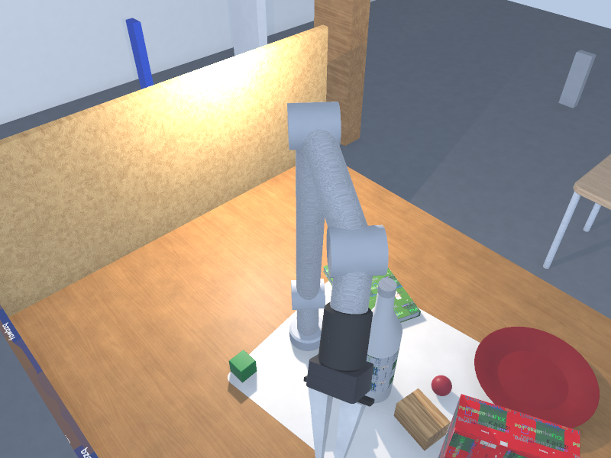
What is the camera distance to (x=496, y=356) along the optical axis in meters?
1.098

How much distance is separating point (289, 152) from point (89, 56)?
101.34 inches

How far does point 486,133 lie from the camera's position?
3274mm

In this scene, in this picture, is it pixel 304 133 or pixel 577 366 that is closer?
pixel 304 133

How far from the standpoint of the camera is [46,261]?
1.187m

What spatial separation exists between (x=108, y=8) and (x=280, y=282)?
296.8 centimetres

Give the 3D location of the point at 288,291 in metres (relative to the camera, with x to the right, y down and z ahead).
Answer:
(-0.041, 0.147, 1.247)

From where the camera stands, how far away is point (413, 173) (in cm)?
296.0

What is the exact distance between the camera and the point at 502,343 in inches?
44.05

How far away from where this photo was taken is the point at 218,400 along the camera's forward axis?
3.391ft

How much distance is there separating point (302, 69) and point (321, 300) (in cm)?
71.5

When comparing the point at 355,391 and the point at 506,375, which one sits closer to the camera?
the point at 355,391

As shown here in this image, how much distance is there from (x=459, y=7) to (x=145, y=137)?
4.581 metres

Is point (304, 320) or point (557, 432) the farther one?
point (304, 320)

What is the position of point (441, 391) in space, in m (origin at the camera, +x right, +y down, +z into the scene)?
(0.263, 0.315, 1.016)

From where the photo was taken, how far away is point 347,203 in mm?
621

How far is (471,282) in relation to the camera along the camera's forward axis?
4.158 ft
